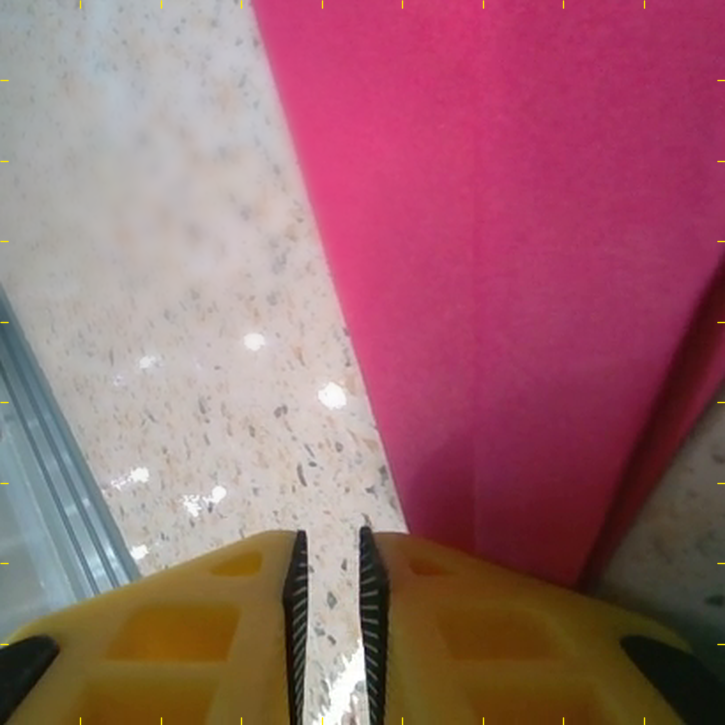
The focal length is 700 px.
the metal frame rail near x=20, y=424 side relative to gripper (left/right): Left.
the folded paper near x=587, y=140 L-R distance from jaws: 23 mm right.
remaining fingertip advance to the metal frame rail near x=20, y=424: 206 mm.
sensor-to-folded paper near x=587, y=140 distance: 64 mm.
